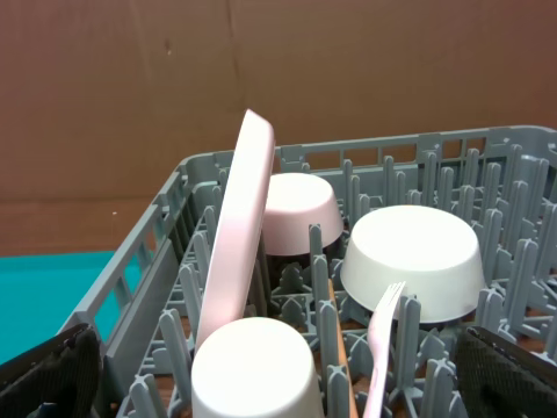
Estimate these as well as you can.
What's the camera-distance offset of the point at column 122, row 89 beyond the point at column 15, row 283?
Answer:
13.4 cm
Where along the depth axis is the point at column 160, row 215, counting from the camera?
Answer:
39.3 cm
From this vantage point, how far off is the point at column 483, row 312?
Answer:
23.7 cm
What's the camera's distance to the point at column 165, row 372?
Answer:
30.7 cm
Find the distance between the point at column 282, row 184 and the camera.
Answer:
41.2 cm
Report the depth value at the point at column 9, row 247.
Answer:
55.1 cm
